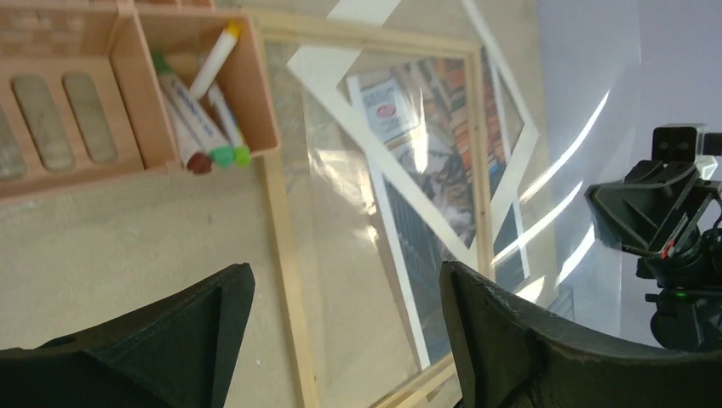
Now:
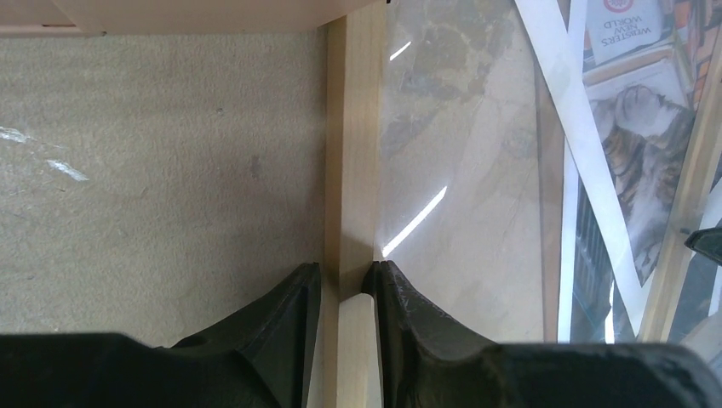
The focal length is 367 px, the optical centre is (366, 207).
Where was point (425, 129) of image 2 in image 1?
[290, 191]
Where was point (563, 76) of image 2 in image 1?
[363, 152]
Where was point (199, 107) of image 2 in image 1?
[183, 197]
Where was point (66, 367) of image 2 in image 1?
on the gripper
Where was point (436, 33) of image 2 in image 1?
[287, 147]
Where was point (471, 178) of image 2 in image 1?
[321, 210]
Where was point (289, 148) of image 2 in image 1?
[224, 209]
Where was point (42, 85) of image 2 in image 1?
[124, 199]
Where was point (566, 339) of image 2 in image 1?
[411, 298]
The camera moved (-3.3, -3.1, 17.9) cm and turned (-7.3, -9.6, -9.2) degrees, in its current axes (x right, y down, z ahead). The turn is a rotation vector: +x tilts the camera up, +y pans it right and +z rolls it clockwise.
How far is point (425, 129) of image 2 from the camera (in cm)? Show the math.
Match in image 1: (290, 191)
Lens distortion: small
With the camera's turn undone = (290, 191) rotated by (7.3, 9.6, 9.2) degrees = (359, 137)
Shift in x = 359 − 425 = -66 px
Pixels from centre = 359 − 366 = -7 px
Depth = (focal length × move right − pixels from centre × move ahead) / shift = (367 × (-3.3) − (-7) × 17.9) / (-66) = (-1211.1 − (-125.3)) / (-66) = -1085.8 / (-66) = 16.5 cm
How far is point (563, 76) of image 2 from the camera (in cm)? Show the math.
Match in image 1: (363, 152)
Lens distortion: small
With the camera's turn undone = (363, 152) rotated by (7.3, 9.6, 9.2) degrees = (439, 107)
Shift in x = 439 − 563 = -124 px
Pixels from centre = 439 − 366 = 73 px
Depth = (focal length × move right − pixels from centre × move ahead) / shift = (367 × (-3.3) − 73 × 17.9) / (-124) = (-1211.1 − 1306.7) / (-124) = -2517.8 / (-124) = 20.3 cm
